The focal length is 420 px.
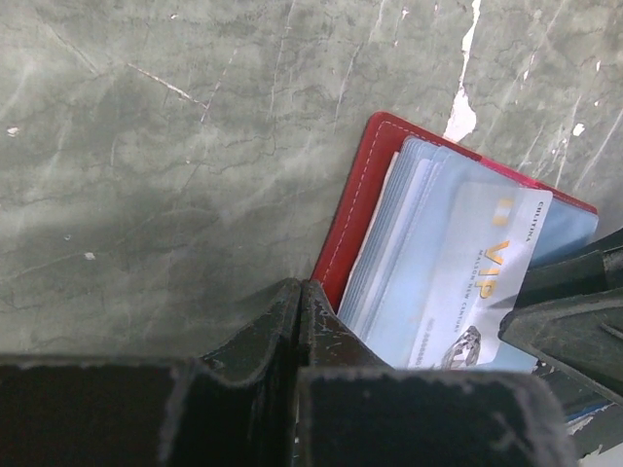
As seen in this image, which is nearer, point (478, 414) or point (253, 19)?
point (478, 414)

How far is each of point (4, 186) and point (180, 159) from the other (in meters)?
0.042

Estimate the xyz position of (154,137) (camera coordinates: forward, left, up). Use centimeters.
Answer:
(11.4, 4.3, 2.6)

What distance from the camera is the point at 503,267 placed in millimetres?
180

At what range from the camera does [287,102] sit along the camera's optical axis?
0.128 meters

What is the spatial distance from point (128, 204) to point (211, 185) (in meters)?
0.024

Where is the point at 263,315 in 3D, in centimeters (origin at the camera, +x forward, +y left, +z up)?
(10.5, 1.2, -2.0)

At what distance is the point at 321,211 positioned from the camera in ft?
0.483

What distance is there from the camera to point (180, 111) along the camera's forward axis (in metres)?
0.115

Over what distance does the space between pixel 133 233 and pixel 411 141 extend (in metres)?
0.093

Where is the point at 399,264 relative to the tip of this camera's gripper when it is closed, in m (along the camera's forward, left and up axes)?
(0.003, -0.035, 0.007)

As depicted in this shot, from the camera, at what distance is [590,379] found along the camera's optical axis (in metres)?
0.161

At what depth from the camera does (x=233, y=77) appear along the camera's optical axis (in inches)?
4.67

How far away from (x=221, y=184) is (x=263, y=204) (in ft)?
0.051

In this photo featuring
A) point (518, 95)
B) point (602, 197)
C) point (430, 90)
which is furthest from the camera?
point (602, 197)

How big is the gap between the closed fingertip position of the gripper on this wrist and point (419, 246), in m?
0.045

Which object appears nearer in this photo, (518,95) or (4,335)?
(4,335)

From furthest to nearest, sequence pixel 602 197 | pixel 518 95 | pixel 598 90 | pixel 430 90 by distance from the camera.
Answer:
pixel 602 197 > pixel 598 90 > pixel 518 95 > pixel 430 90

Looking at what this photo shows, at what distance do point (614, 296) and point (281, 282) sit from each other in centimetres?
12.4

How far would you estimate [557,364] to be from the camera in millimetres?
164

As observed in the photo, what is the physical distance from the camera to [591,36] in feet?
0.594

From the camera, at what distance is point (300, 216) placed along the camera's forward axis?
14.4 cm

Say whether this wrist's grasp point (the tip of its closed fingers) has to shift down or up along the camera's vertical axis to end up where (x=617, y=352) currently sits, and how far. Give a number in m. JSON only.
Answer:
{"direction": "down", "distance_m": 0.028}

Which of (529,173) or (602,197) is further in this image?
(602,197)

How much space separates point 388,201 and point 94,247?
0.093m

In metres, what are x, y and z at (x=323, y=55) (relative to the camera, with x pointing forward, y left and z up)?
(0.128, -0.004, 0.054)

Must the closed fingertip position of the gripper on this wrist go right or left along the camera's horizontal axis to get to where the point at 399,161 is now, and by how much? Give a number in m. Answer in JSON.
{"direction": "right", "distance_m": 0.033}
